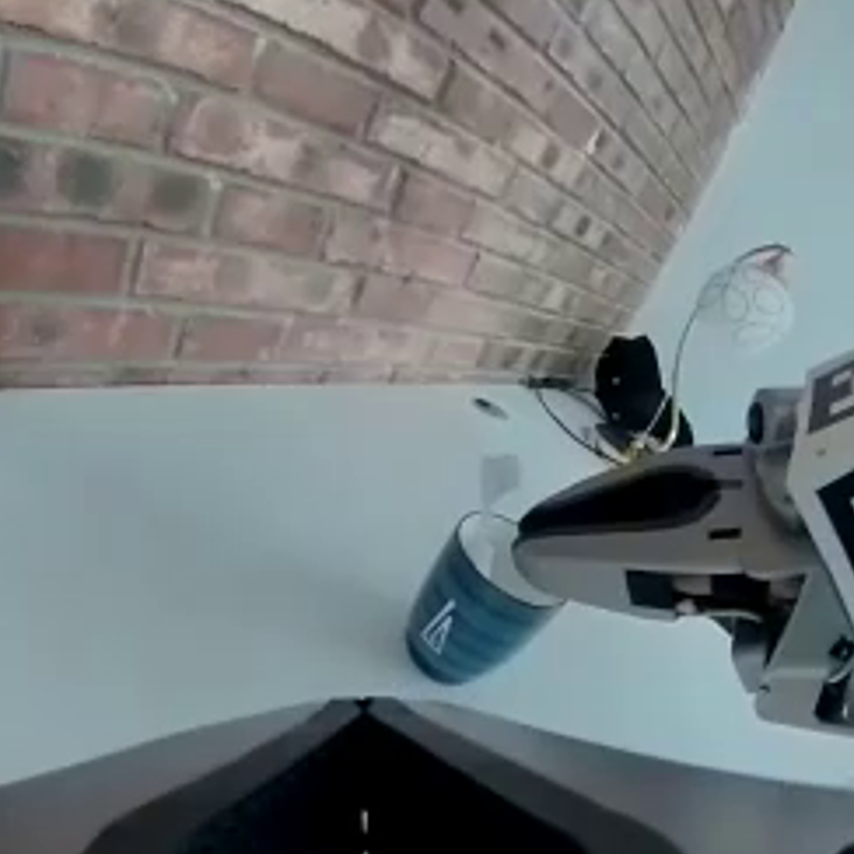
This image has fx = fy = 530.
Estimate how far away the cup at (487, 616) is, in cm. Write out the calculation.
Actual span ≈ 7.2 cm
Edge pixels: (434, 563), (521, 650)
Apparent span = √((521 − 434)² + (650 − 563)²) = 123 px
Depth = focal length × actual span ÷ apparent span = 530 × 7.2 ÷ 123 = 31.0 cm
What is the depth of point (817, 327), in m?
0.85
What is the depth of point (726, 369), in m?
0.99
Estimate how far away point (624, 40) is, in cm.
54.0
